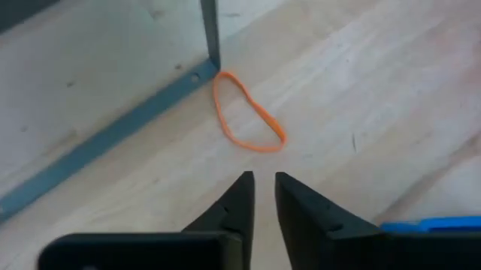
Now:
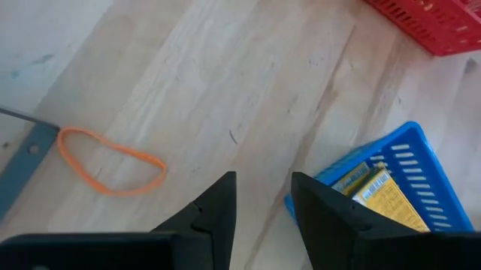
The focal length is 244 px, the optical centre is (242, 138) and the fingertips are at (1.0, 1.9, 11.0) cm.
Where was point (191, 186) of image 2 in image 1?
[299, 169]
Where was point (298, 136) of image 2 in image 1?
[419, 171]
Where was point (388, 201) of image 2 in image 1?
out of view
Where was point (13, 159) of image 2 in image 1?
[177, 80]
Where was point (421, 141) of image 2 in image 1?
out of view
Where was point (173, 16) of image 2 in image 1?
[345, 17]
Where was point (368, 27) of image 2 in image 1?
out of view
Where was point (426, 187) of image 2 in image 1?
out of view
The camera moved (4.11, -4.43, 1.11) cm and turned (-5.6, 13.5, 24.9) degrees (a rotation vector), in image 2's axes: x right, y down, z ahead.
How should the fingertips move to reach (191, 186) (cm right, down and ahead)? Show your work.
Match in image 1: (299, 169)
Lens distortion: small
Corrected for the turn = (299, 169) rotated by (5.6, -13.5, -24.9) degrees = (244, 131)
Disparity in y = 131 - 186 = -55 px
Pixels from centre = 131 - 138 = -7 px
Depth = (focal length * move down - pixels from centre * move ahead) / disparity = (244 * (-4.43) - (-7) * 1.11) / (-55) = (-1080.92 - (-7.77)) / (-55) = -1073.15 / (-55) = 19.5 cm
Right of the camera = (x - centre x) * depth / focal length = (191 - 242) * 19.5 / 244 = -4.1 cm
Down from the camera = (y - centre y) * depth / focal length = (186 - 138) * 19.5 / 244 = 3.8 cm
From the fingertips = (right, down, depth) - fingertips = (-4.1, 3.8, 19.5) - (1.0, 1.9, 11.0) = (-5.1, 1.9, 8.5) cm
Between the fingers? no
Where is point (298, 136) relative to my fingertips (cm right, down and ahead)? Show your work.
Match in image 1: (419, 171)
Lens distortion: small
Corrected for the turn = (419, 171) rotated by (5.6, -13.5, -24.9) degrees = (338, 88)
Disparity in y = 88 - 136 = -48 px
Pixels from centre = 88 - 138 = -50 px
Depth = (focal length * move down - pixels from centre * move ahead) / disparity = (244 * (-4.43) - (-50) * 1.11) / (-48) = (-1080.92 - (-55.5)) / (-48) = -1025.42 / (-48) = 21.4 cm
Right of the camera = (x - centre x) * depth / focal length = (298 - 242) * 21.4 / 244 = 4.9 cm
Down from the camera = (y - centre y) * depth / focal length = (136 - 138) * 21.4 / 244 = -0.2 cm
From the fingertips = (right, down, depth) - fingertips = (4.9, -0.2, 21.4) - (1.0, 1.9, 11.0) = (3.9, -2.1, 10.4) cm
Between the fingers? no
